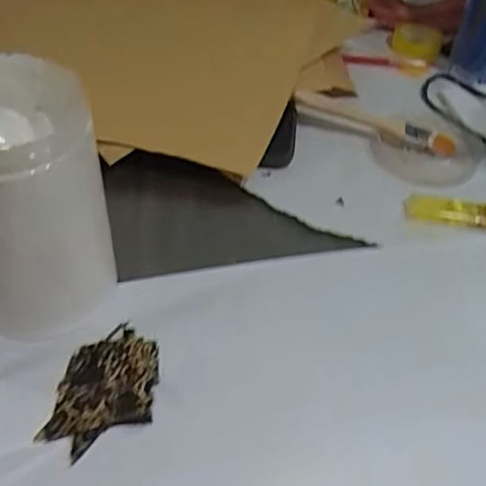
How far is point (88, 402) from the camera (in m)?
0.33
